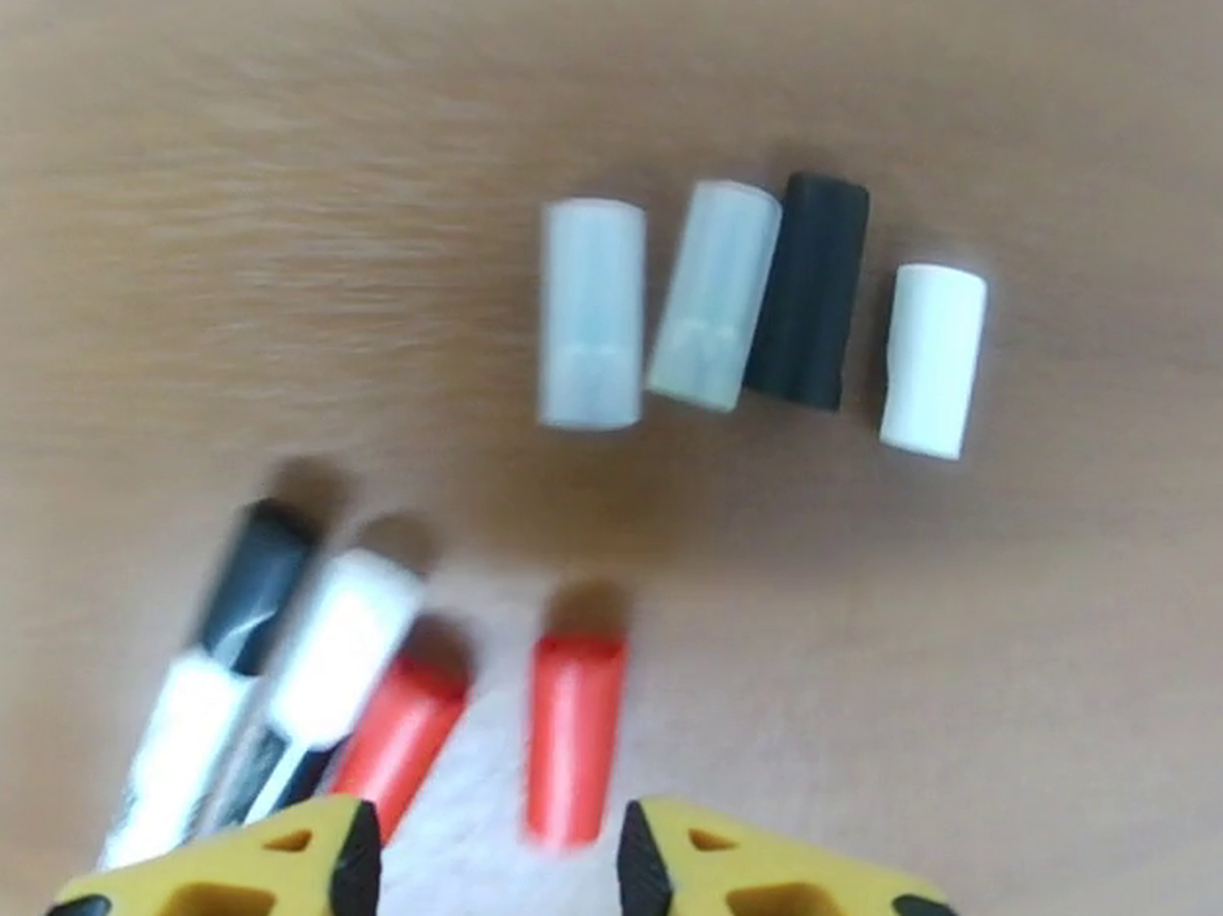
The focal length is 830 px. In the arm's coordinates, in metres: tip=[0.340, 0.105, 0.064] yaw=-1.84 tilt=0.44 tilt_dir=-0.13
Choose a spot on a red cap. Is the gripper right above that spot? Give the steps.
Red cap: at (579, 668)
Spot straight below the gripper: (549, 692)
Offset right in the image ≈ 0.005 m
Offset up in the image ≈ 0.004 m
Image right, in the arm's axes = (cos(yaw), sin(yaw)) = (cos(-1.84), sin(-1.84)) = (-0.266, -0.964)
Image up, in the arm's axes = (-sin(yaw), cos(yaw)) = (0.964, -0.266)
Move = offset right × image right + offset up × image up = 0.005 × (-0.266, -0.964) + 0.004 × (0.964, -0.266) = (0.003, -0.006) m
Goal = tip + move = (0.340, 0.105) + (0.003, -0.006) = (0.343, 0.099) m
Length of the move = √(0.003² + (-0.006)²) = 0.007 m
Lined up (within 0.02 m)? 0.007 < 0.02, so yes
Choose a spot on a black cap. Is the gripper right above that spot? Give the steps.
Black cap: at (812, 284)
Spot straight below the gripper: (549, 692)
Offset right in the image ≈ 0.043 m
Offset up in the image ≈ 0.068 m
Image right, in the arm's axes = (cos(yaw), sin(yaw)) = (cos(-1.84), sin(-1.84)) = (-0.266, -0.964)
Image up, in the arm's axes = (-sin(yaw), cos(yaw)) = (0.964, -0.266)
Move = offset right × image right + offset up × image up = 0.043 × (-0.266, -0.964) + 0.068 × (0.964, -0.266) = (0.054, -0.060) m
Goal = tip + move = (0.340, 0.105) + (0.054, -0.060) = (0.394, 0.045) m
Length of the move = √(0.054² + (-0.060)²) = 0.081 m
Lined up (within 0.02 m)? 0.081 ≥ 0.02, so no
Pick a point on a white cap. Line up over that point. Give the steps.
White cap: at (730, 222)
Spot straight below the gripper: (549, 692)
Offset right in the image ≈ 0.029 m
Offset up in the image ≈ 0.078 m
Image right, in the arm's axes = (cos(yaw), sin(yaw)) = (cos(-1.84), sin(-1.84)) = (-0.266, -0.964)
Image up, in the arm's axes = (-sin(yaw), cos(yaw)) = (0.964, -0.266)
Move = offset right × image right + offset up × image up = 0.029 × (-0.266, -0.964) + 0.078 × (0.964, -0.266) = (0.067, -0.049) m
Goal = tip + move = (0.340, 0.105) + (0.067, -0.049) = (0.407, 0.056) m
Length of the move = √(0.067² + (-0.049)²) = 0.083 m
Lined up already (within 0.02 m)? 0.083 ≥ 0.02, so no
